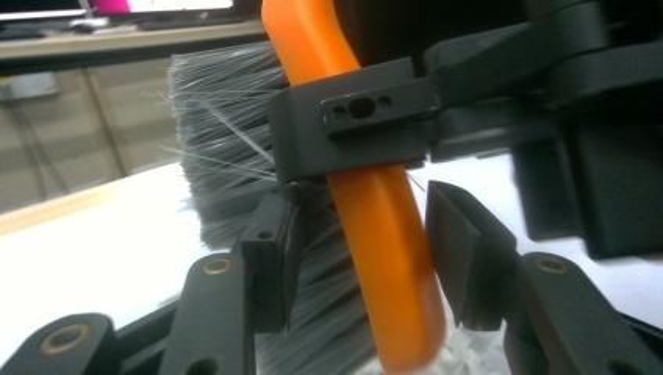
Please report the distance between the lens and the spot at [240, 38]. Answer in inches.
46.2 in
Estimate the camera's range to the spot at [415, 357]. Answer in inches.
3.9 in
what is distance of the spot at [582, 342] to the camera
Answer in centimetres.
6.1 cm
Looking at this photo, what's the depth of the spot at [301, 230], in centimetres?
11.0 cm
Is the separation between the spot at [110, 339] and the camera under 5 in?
Yes
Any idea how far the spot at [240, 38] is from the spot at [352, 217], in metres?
1.242 m
